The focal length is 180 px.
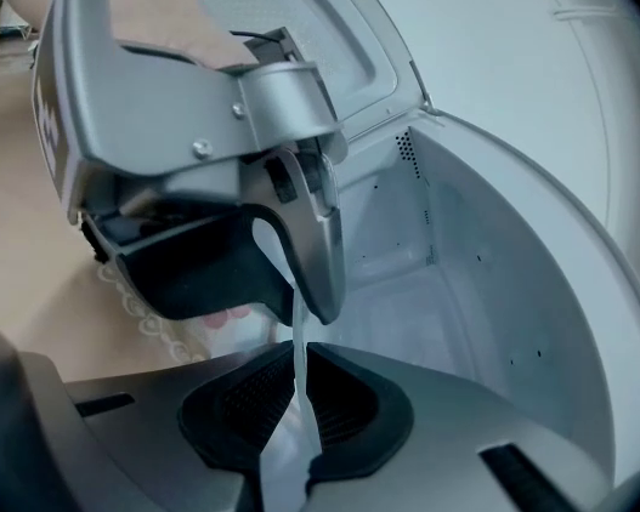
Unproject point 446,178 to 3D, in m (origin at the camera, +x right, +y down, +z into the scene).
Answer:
(0.106, -0.062, 0.132)

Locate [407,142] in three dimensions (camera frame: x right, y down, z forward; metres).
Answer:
(0.087, -0.109, 0.155)

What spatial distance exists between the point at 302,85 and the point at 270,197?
57mm

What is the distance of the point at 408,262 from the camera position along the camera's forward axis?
1.060 ft

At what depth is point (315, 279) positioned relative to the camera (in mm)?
113

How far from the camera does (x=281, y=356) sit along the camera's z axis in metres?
0.073

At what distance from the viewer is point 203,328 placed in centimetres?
13.6

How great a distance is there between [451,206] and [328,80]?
6.51 inches

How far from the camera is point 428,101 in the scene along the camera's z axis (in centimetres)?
12.8

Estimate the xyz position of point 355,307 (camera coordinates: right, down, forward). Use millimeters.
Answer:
(73, 106, 371)

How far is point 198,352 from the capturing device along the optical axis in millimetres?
124

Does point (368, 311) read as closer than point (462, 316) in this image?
No

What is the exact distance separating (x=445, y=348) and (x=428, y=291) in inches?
3.99

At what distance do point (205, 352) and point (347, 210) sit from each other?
0.235 m

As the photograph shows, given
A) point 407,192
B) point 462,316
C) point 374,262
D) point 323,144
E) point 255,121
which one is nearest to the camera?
point 255,121

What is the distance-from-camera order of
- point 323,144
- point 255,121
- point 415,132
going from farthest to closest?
1. point 415,132
2. point 323,144
3. point 255,121

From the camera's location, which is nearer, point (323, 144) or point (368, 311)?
point (323, 144)

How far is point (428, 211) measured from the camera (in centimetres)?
22.5

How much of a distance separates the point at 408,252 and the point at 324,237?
25.8cm

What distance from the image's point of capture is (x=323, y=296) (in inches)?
4.69

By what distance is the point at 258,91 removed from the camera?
53mm

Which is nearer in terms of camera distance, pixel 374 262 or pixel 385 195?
pixel 385 195

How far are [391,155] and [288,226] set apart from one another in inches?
5.59
